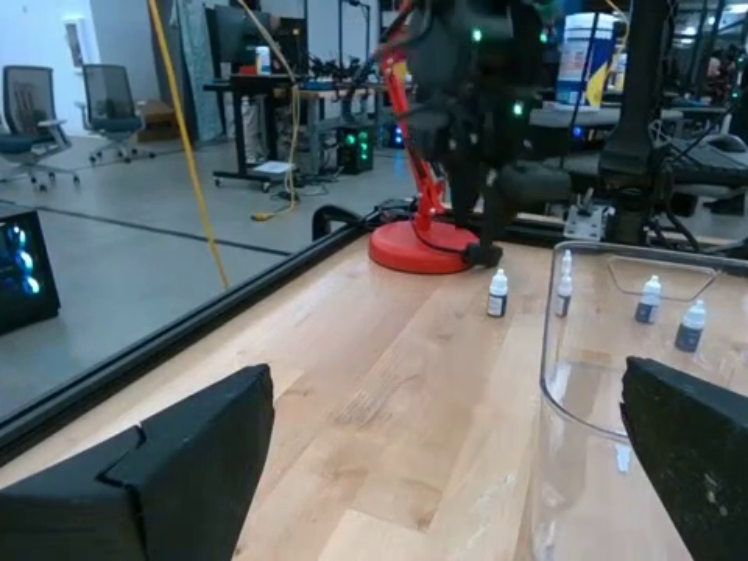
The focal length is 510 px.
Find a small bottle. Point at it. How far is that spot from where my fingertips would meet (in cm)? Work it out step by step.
Where the fingertips would meet: at (443, 374), depth ≈ 11.0 cm
Small bottle: at (692, 326), depth ≈ 45.6 cm
Forward = object depth - fingertip depth = 45.6 - 11.0 = 34.6 cm
Right of the fingertips ≈ 25.9 cm
Down from the fingertips ≈ 1.8 cm
Straight-line distance = √(forward² + right² + down²) = √(34.6² + 25.9² + 1.8²) = 43.3 cm
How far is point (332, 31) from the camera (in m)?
4.516
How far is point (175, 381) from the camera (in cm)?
39.7
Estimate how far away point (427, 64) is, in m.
0.386
